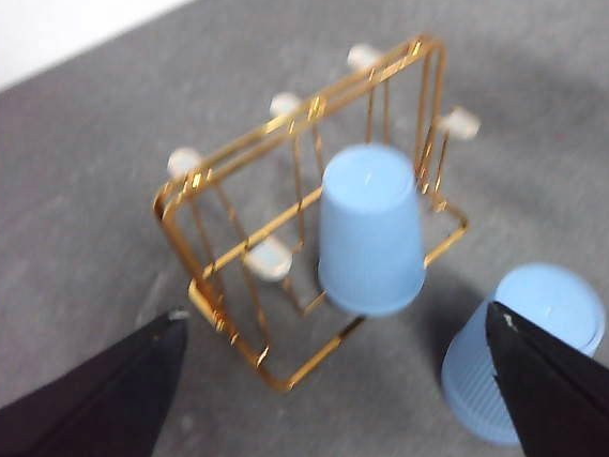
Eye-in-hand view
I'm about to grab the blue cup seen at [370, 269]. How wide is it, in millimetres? around 65 mm
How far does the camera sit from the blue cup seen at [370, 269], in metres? around 0.314 m
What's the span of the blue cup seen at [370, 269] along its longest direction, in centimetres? around 12.1 cm
